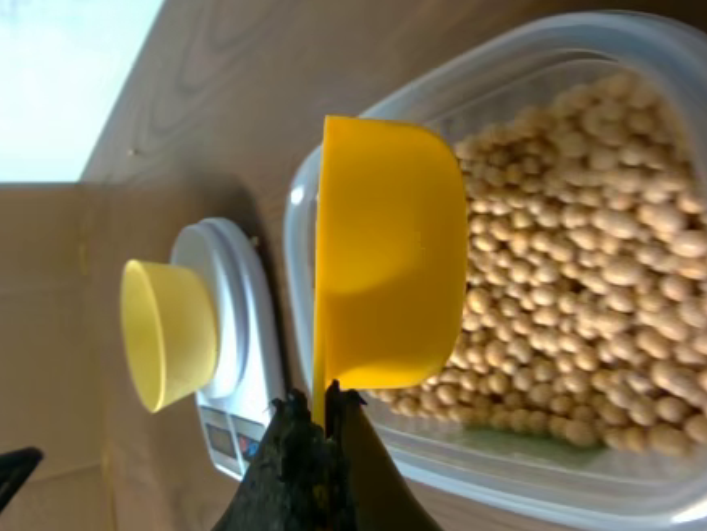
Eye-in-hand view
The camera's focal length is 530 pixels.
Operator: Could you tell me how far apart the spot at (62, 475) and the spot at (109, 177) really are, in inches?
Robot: Approx. 24.9in
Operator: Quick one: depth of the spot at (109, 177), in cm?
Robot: Approx. 82.8cm
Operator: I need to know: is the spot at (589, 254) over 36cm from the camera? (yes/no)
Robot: No
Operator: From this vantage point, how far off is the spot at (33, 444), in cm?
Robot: Approx. 99.3cm
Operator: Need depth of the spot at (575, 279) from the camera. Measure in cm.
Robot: Approx. 15.3cm
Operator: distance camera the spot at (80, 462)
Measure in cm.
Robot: Approx. 103.6cm
